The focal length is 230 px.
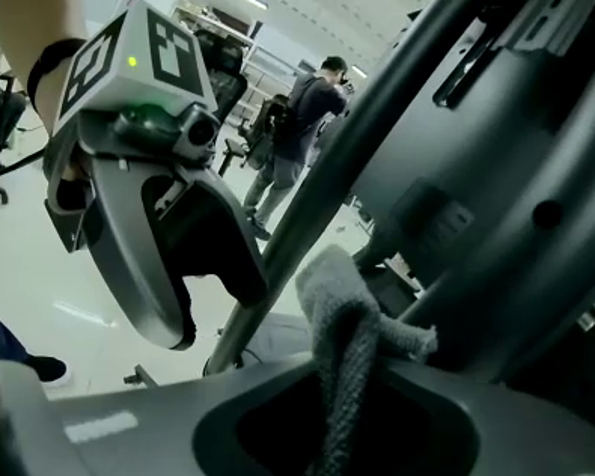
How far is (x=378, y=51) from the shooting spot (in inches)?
131.73

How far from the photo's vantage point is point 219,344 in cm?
40.0

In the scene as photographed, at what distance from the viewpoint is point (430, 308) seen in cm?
17.6

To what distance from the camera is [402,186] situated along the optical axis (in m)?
0.256

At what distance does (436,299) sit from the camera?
6.80 inches

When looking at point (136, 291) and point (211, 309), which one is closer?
point (136, 291)

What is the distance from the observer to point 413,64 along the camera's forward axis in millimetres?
172

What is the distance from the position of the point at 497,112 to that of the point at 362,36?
4697 millimetres

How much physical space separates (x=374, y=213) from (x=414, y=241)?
88mm

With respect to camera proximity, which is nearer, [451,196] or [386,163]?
[451,196]

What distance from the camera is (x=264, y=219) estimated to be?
2.367 meters

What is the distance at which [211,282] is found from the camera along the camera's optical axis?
1393 mm

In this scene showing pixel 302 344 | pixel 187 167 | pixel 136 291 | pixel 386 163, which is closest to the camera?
pixel 136 291

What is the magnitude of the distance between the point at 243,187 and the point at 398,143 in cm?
259.2

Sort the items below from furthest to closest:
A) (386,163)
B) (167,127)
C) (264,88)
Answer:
(264,88) → (386,163) → (167,127)

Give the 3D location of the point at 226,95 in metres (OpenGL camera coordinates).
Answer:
(-0.453, 0.845, -1.254)

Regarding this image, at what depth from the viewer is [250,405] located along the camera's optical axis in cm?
6.2

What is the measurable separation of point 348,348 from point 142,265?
9.6 cm

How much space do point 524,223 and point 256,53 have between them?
582.8 centimetres

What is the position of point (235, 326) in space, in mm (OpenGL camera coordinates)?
(-103, -141, -360)

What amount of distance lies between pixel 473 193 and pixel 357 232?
3294mm

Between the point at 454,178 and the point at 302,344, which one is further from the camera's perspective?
the point at 302,344

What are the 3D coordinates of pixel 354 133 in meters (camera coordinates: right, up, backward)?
(0.055, 0.108, -0.215)
